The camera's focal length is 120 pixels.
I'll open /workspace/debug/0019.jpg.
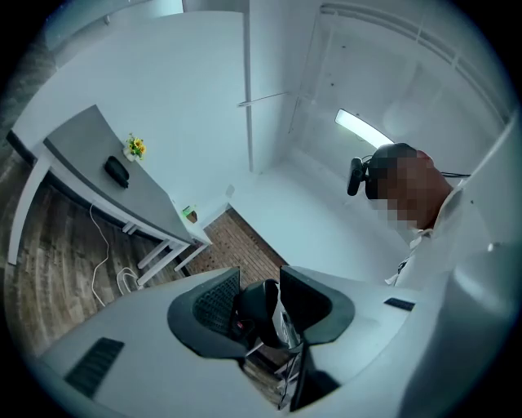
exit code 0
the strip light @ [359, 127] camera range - 1.04 m
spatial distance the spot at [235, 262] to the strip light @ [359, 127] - 2.52 m
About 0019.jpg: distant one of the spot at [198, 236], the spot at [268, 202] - the spot at [268, 202]
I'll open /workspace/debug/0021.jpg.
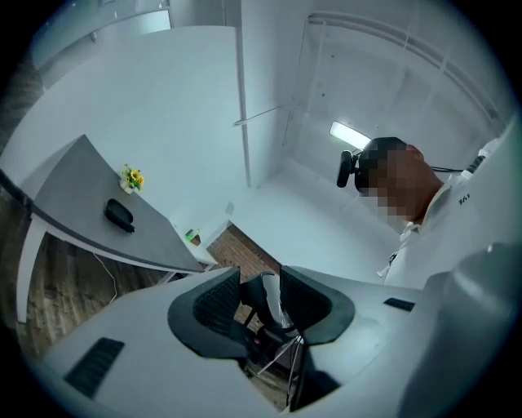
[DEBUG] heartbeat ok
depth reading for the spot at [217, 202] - 1.88 m
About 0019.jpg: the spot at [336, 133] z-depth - 1.57 m
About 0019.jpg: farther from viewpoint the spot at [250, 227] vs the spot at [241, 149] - the spot at [250, 227]
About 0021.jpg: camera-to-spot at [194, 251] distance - 1.24 m
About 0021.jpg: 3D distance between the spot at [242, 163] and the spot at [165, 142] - 1.12 m
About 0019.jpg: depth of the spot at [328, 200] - 2.21 m
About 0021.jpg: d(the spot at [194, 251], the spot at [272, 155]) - 1.97 m
